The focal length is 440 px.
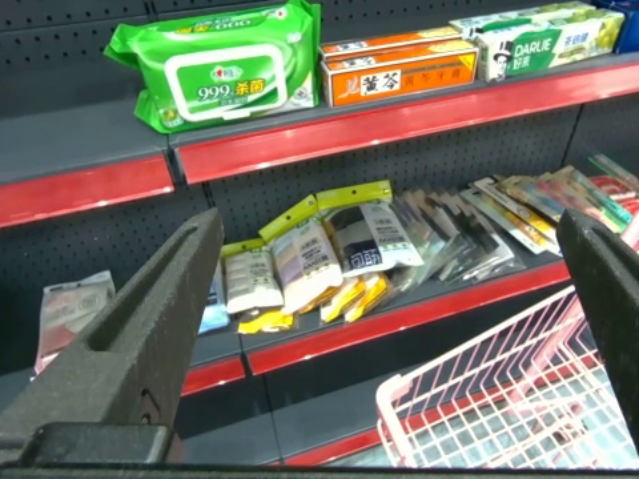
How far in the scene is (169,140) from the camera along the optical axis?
488 millimetres

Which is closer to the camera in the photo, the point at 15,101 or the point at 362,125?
the point at 362,125

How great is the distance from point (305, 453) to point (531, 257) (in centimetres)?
64.7

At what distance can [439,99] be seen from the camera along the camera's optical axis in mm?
521

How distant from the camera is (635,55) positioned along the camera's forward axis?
22.85 inches

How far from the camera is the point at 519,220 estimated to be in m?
0.91

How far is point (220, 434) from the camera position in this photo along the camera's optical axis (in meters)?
1.04

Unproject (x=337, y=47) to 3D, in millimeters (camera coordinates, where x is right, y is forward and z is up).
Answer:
(21, 534, 231)

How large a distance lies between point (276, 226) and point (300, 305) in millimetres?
194

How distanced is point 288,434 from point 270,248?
0.46 metres

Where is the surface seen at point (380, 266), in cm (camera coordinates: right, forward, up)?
(10.2, 75.2, -4.7)

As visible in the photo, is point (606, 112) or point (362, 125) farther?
point (606, 112)

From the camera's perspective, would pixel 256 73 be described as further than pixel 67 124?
No

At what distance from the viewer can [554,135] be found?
1.00 meters

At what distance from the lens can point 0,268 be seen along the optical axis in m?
0.85

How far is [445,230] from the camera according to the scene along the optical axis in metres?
0.87

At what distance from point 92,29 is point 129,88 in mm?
125

